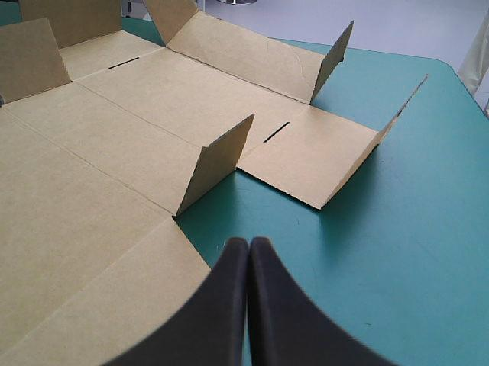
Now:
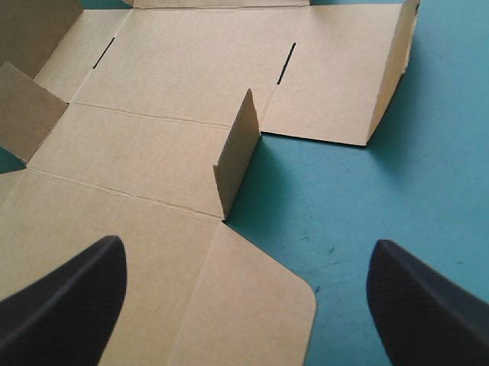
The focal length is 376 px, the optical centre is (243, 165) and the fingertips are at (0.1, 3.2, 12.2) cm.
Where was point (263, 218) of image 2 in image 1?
[210, 229]
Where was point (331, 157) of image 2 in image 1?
[288, 208]
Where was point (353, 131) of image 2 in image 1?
[313, 196]
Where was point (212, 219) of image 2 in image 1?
[162, 212]
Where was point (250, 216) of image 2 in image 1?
[199, 223]
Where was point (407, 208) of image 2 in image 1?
[337, 267]
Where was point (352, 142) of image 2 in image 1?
[310, 203]
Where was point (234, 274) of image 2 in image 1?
[161, 261]
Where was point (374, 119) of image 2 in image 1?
[331, 194]
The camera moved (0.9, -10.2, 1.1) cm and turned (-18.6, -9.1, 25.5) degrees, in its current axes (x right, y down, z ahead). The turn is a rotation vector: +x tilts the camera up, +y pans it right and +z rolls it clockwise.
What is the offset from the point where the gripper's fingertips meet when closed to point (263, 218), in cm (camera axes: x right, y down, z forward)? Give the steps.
Same point in image 1: (210, 229)
Lens distortion: small
With the camera's turn undone = (210, 229) rotated by (18.6, 9.1, -25.5) degrees = (272, 104)
Disparity in y = 104 - 218 = -114 px
Pixels from centre = 104 - 165 = -61 px
Depth = (focal length * move down - pixels from centre * move ahead) / disparity = (376 * (-10.2) - (-61) * 1.1) / (-114) = (-3835.2 - (-67.1)) / (-114) = -3768.1 / (-114) = 33.1 cm
Right of the camera = (x - centre x) * depth / focal length = (263 - 243) * 33.1 / 376 = 1.8 cm
Down from the camera = (y - centre y) * depth / focal length = (218 - 165) * 33.1 / 376 = 4.7 cm
From the fingertips = (right, down, depth) - fingertips = (1.8, 4.7, 33.1) - (0.1, 3.2, 12.2) = (1.7, 1.5, 20.9) cm
Between the fingers? no
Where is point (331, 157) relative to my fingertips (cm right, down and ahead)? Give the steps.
Same point in image 1: (288, 208)
Lens distortion: small
With the camera's turn undone = (288, 208) rotated by (18.6, 9.1, -25.5) degrees = (338, 49)
Disparity in y = 49 - 157 = -108 px
Pixels from centre = 49 - 165 = -116 px
Depth = (focal length * move down - pixels from centre * move ahead) / disparity = (376 * (-10.2) - (-116) * 1.1) / (-108) = (-3835.2 - (-127.6)) / (-108) = -3707.6 / (-108) = 34.3 cm
Right of the camera = (x - centre x) * depth / focal length = (331 - 243) * 34.3 / 376 = 8.0 cm
Down from the camera = (y - centre y) * depth / focal length = (157 - 165) * 34.3 / 376 = -0.7 cm
From the fingertips = (right, down, depth) - fingertips = (8.0, -0.7, 34.3) - (0.1, 3.2, 12.2) = (7.9, -3.9, 22.1) cm
Between the fingers? no
